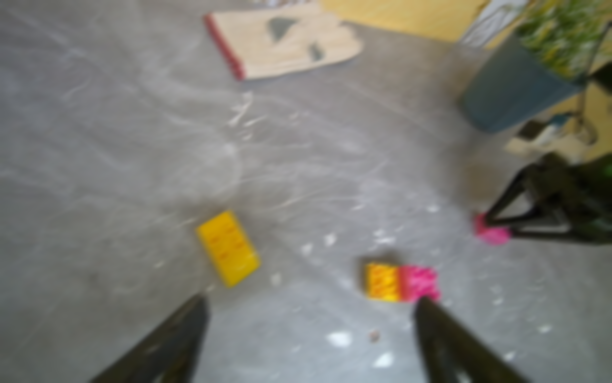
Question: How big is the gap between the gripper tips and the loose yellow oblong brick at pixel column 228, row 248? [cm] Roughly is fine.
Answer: 12 cm

